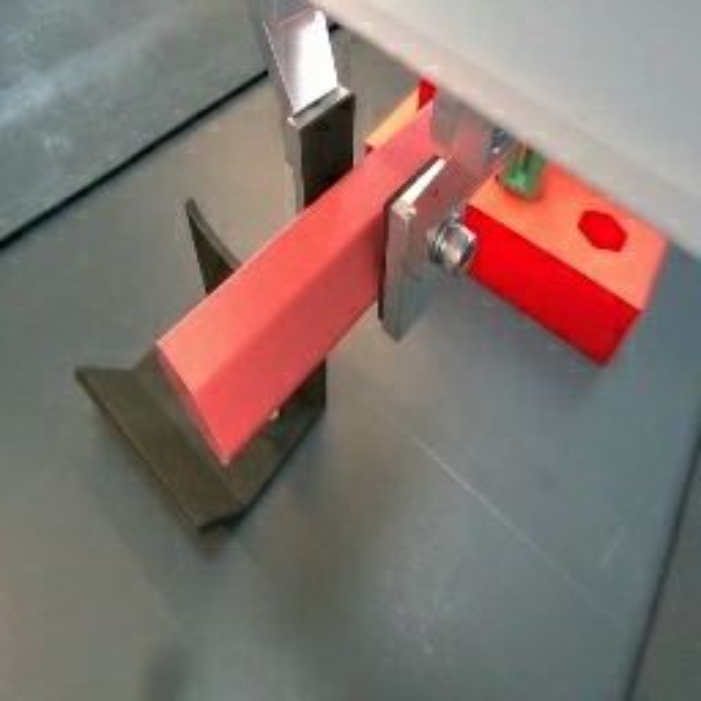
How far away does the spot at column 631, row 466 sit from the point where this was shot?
11.1 in

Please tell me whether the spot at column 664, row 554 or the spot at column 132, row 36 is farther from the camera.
the spot at column 132, row 36

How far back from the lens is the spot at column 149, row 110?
16.9 in

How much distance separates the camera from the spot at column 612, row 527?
10.4 in

